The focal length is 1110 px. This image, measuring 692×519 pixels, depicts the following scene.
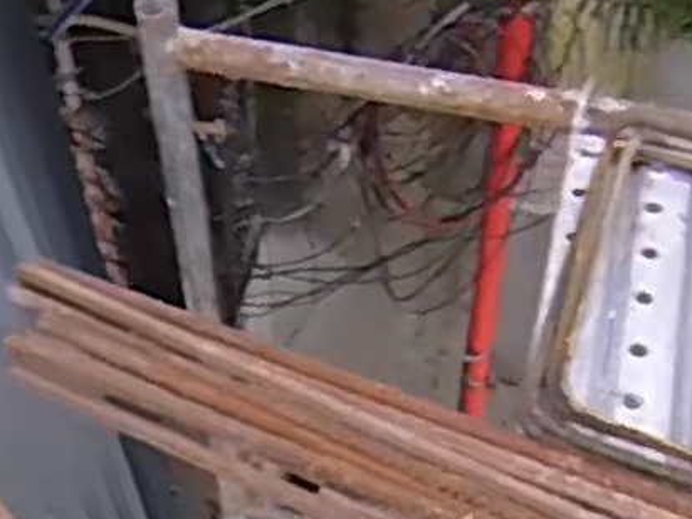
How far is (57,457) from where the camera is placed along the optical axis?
8.149 ft

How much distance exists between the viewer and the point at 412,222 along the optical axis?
2505 millimetres

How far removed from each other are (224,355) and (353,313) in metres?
2.080

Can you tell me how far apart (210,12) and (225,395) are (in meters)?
1.564

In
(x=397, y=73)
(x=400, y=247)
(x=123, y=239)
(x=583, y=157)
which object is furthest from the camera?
(x=400, y=247)

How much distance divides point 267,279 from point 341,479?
74.32 inches

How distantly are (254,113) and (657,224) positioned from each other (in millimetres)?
1558

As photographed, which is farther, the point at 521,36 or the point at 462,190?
the point at 462,190

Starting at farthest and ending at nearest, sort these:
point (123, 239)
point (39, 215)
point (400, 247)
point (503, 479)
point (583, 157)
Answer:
point (400, 247) → point (123, 239) → point (39, 215) → point (583, 157) → point (503, 479)

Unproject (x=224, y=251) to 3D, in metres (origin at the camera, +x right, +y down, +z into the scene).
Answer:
(-0.296, -0.021, 2.683)

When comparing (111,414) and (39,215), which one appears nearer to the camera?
(111,414)

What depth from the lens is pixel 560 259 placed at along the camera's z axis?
3.216 ft

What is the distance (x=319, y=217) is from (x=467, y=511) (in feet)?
5.751

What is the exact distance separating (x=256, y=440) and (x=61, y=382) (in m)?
0.172

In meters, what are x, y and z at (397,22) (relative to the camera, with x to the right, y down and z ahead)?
(0.098, -0.458, 2.138)

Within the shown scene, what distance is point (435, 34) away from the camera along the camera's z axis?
2.123 meters

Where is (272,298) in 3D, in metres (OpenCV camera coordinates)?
(-0.182, 0.095, 2.753)

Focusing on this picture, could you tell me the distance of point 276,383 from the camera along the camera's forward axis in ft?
2.914

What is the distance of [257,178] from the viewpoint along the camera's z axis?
100.11 inches

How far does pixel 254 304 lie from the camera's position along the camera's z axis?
9.052 feet

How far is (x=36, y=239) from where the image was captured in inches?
79.98

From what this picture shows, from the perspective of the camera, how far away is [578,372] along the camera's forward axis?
920 millimetres
